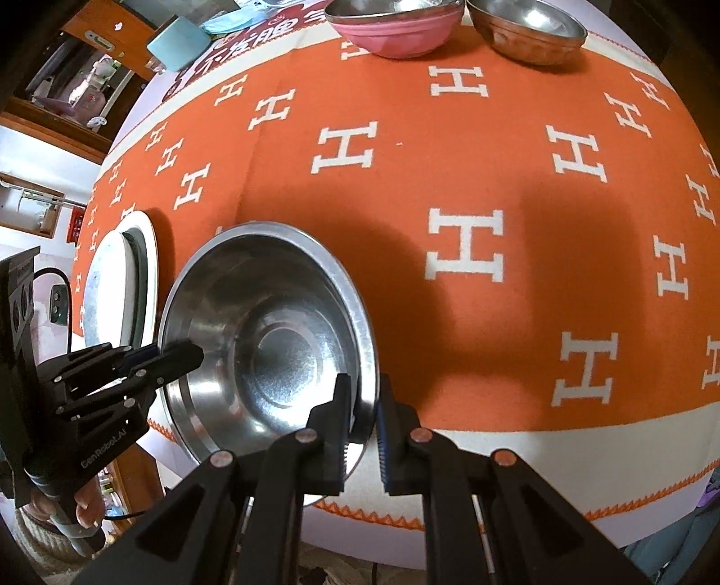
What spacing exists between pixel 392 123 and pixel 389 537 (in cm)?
29.9

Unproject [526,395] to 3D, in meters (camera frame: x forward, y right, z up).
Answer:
(0.131, 0.094, -0.049)

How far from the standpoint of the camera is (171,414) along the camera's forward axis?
0.452 feet

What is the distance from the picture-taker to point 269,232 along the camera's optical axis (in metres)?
0.127

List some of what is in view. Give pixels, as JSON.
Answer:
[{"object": "steel bowl", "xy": [526, 32]}]

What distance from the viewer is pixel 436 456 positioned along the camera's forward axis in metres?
0.068

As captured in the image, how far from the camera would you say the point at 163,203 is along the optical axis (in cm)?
24.1

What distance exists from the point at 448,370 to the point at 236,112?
320 mm

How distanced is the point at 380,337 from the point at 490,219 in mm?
97

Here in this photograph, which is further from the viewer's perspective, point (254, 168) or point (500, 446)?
point (254, 168)

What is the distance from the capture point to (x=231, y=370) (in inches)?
6.85

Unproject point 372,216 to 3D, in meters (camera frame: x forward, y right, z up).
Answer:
(0.166, 0.007, 0.059)

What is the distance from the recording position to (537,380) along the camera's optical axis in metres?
0.130

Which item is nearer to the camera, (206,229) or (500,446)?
(500,446)

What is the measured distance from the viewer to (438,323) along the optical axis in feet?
0.491

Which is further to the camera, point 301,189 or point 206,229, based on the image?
point 206,229

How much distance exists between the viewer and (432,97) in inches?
6.30

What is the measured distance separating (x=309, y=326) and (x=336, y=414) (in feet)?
0.262
